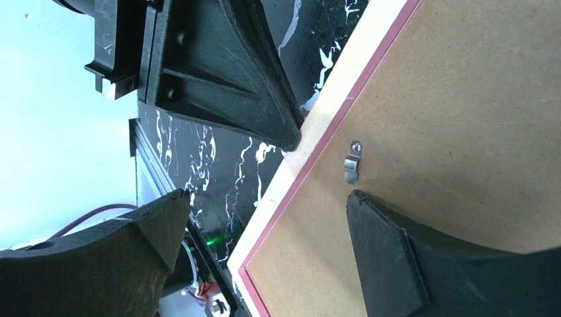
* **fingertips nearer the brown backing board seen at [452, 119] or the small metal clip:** The small metal clip.
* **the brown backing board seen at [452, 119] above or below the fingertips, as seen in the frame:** Above.
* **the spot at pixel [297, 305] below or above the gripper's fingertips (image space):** Below.
